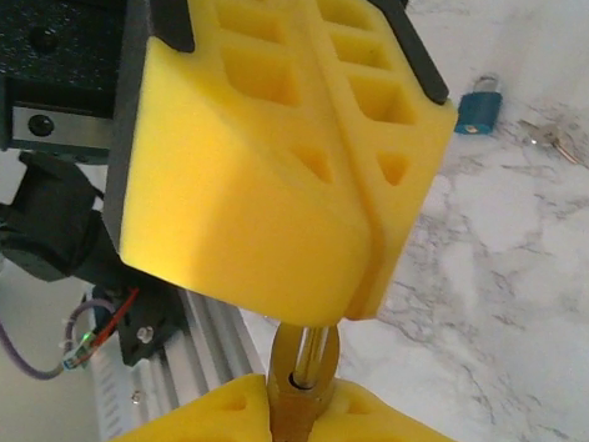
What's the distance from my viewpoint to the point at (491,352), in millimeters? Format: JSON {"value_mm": 245}
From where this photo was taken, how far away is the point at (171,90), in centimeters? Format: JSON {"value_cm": 6.1}
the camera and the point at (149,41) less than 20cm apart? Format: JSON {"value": true}
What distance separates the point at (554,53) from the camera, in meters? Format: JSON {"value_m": 0.298}
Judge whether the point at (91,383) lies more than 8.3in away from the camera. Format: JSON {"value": true}
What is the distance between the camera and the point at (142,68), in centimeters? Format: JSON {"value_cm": 6.4}
